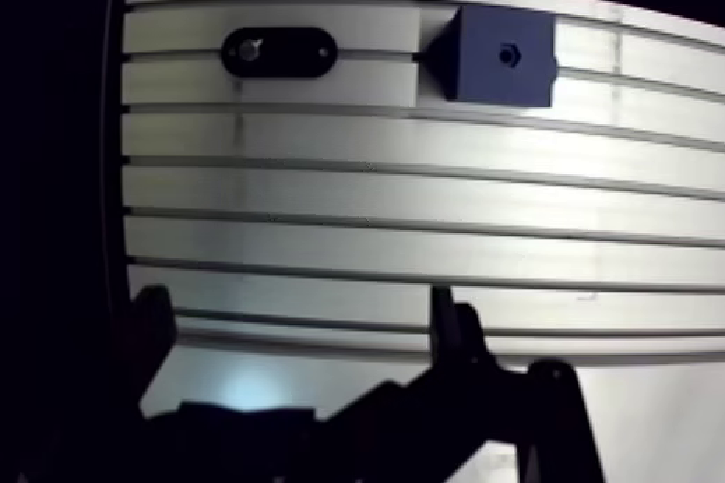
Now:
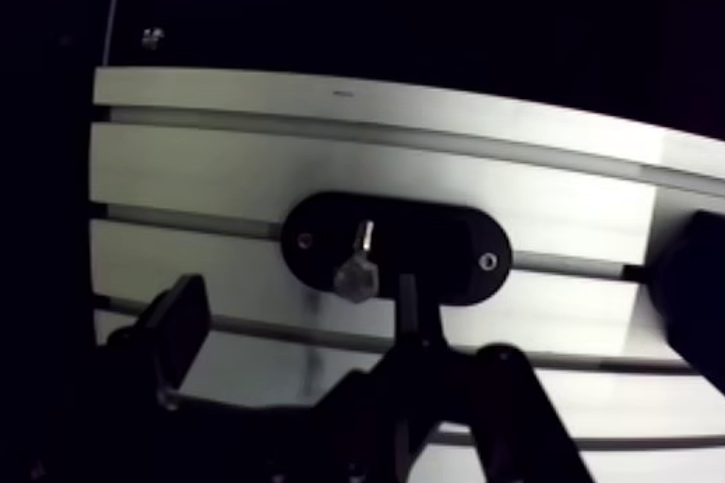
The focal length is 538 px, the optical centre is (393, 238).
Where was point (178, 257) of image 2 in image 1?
[168, 75]
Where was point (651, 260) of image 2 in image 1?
[424, 49]
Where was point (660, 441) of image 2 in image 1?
[464, 174]
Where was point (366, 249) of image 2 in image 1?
[259, 47]
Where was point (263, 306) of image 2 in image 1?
[212, 94]
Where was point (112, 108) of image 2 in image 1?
[135, 5]
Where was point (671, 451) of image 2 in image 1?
[473, 180]
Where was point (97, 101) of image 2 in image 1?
[127, 2]
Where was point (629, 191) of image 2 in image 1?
[404, 12]
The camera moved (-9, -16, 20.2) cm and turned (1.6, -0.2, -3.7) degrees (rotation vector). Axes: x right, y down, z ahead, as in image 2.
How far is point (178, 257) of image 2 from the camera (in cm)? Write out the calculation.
In image 1: (168, 75)
Lens distortion: too large to triangulate
Depth ~ 25.0 cm
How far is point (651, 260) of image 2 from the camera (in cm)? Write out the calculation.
In image 1: (424, 49)
Lens distortion: too large to triangulate
Depth ~ 24.7 cm
